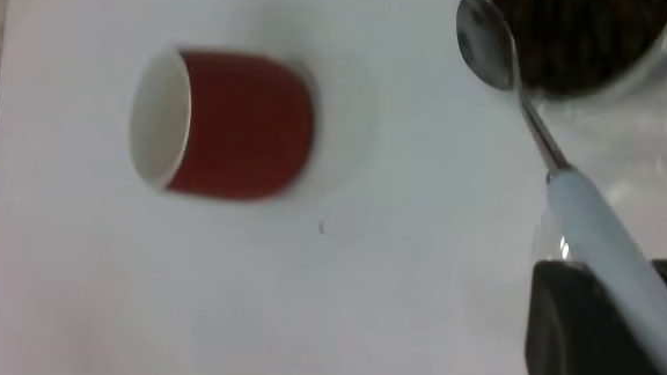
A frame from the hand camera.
How broad is the red cup? ~11 cm.
From the red cup at pixel (x=222, y=122), how far is the spoon at pixel (x=600, y=241)? ~29 cm.
Between the spoon at pixel (x=600, y=241) and the red cup, which is at greater depth? The red cup.
